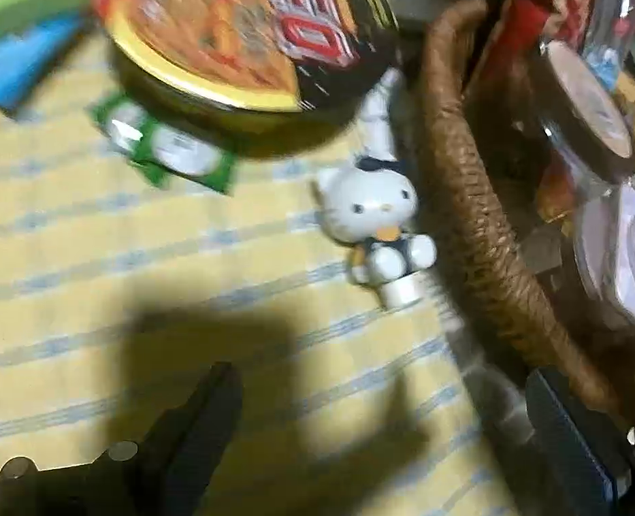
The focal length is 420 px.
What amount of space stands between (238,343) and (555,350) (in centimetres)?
14.9

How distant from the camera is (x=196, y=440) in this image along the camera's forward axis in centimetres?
8.7

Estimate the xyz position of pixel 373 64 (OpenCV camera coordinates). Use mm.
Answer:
(27, -102, 202)

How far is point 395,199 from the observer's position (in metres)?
0.196

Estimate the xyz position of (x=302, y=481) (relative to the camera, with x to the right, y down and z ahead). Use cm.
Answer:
(-1.0, 10.4, 17.7)

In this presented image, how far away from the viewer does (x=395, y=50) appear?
0.212 m

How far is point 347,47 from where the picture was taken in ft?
0.654

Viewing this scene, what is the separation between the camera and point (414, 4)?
262 mm

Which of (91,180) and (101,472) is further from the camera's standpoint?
(91,180)

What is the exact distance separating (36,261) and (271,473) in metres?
0.145

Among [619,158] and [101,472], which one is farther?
[619,158]

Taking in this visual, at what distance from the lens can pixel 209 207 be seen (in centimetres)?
20.3

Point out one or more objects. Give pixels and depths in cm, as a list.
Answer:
- green packet [170,146]: 19.3 cm
- small white cat figurine [378,224]: 19.7 cm
- round UFO noodle bowl [245,17]: 18.2 cm
- wicker basket [476,221]: 17.1 cm
- yellow checked cloth [54,276]: 16.5 cm

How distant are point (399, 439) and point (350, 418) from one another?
0.101ft

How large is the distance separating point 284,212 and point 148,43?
0.110 meters

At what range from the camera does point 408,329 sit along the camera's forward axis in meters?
0.221

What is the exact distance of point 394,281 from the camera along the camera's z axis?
201mm

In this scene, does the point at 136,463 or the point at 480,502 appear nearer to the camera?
the point at 136,463
